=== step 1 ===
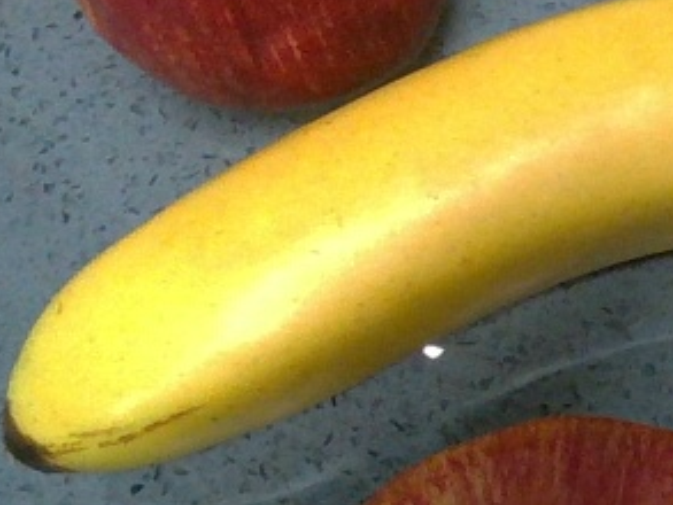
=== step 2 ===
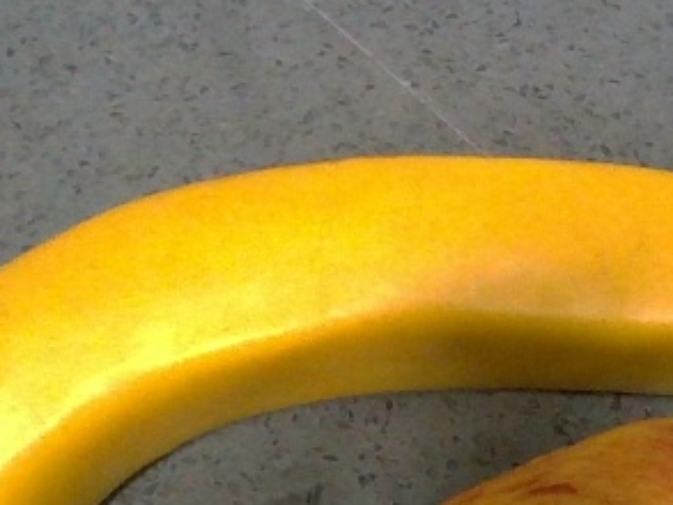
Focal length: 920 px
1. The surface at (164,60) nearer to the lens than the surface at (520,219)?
no
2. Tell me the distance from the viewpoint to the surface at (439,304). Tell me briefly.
Depth: 0.139 m.
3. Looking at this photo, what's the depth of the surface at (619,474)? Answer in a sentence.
I'd estimate 0.085 m.
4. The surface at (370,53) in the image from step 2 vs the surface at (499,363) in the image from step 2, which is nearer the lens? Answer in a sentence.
Pretty sure it's the surface at (499,363) in the image from step 2.
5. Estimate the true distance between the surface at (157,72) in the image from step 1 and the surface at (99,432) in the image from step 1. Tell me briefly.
Looks like 0.061 m.
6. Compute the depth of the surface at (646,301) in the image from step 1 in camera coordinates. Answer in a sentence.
I'd say 0.152 m.
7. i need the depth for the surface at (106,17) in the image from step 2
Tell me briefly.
0.233 m, roughly.
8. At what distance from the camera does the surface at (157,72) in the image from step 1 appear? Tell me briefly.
Roughly 0.159 m.
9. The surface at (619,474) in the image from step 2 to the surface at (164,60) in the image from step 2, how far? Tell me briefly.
Around 0.165 m.
